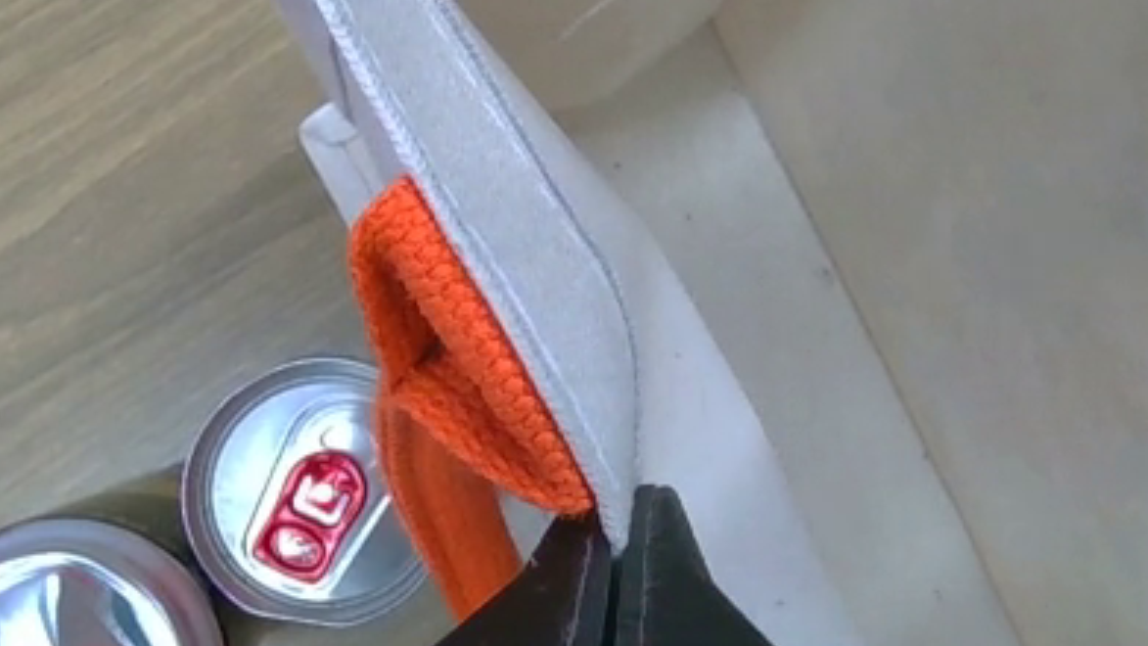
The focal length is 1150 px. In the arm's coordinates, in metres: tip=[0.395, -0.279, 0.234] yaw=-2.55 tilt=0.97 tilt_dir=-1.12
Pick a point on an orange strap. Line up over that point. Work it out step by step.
Orange strap: at (465, 421)
Going straight down, the gripper lands at: (524, 481)
Error right in the image ≈ -0.021 m
Error up in the image ≈ 0.010 m
Image right, in the arm's axes = (cos(yaw), sin(yaw)) = (cos(-2.55), sin(-2.55)) = (-0.830, -0.558)
Image up, in the arm's axes = (-sin(yaw), cos(yaw)) = (0.558, -0.830)
Move = error right × image right + error up × image up = -0.021 × (-0.830, -0.558) + 0.010 × (0.558, -0.830) = (0.023, 0.003) m
Target = tip + move = (0.395, -0.279) + (0.023, 0.003) = (0.418, -0.276) m
Distance to move = √(0.023² + 0.003²) = 0.023 m
Lined up already (within 0.02 m)? 0.023 ≥ 0.02, so no
